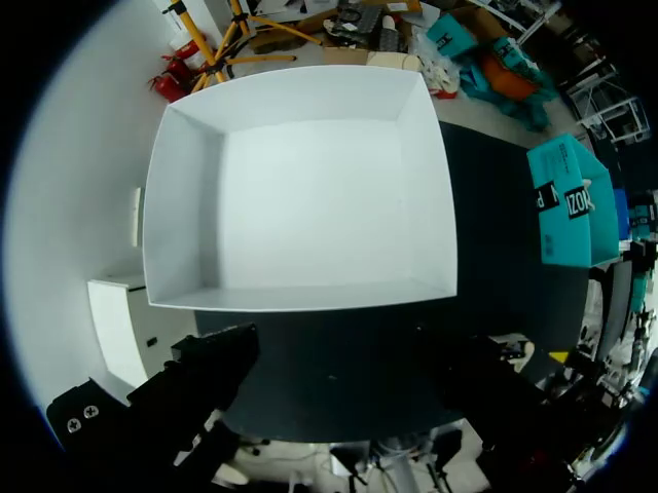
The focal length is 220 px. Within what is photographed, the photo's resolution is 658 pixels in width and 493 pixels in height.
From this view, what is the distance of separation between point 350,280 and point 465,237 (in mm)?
226

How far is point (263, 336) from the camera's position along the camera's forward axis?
344 millimetres

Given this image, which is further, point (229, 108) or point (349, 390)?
point (349, 390)

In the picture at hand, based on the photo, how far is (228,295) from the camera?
11.40 inches

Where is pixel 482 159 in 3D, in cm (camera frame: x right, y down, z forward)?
(30.7, -19.2, 34.5)

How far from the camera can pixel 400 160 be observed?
341 mm

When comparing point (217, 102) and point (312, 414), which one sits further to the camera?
point (312, 414)

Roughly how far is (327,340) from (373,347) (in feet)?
0.266

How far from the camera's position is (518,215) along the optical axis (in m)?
0.348

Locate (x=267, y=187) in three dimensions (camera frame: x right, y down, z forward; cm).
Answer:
(-11.2, -10.8, 33.9)

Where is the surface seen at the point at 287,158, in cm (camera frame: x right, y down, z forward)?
(-8.1, -15.8, 33.8)

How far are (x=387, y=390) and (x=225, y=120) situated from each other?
1.888 feet

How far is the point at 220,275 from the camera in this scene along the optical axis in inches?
13.45

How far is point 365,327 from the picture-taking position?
1.134ft

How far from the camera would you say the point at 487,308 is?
0.349 meters

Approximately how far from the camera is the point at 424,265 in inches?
11.36

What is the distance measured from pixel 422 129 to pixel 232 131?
331 millimetres

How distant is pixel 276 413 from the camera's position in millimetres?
348

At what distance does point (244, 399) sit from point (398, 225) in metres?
0.455

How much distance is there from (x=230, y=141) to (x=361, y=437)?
670 mm

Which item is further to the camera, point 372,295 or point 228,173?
point 228,173
